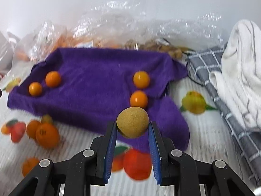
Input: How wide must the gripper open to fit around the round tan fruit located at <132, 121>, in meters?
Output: Roughly 0.026 m
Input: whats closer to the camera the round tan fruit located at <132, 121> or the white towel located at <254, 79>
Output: The round tan fruit
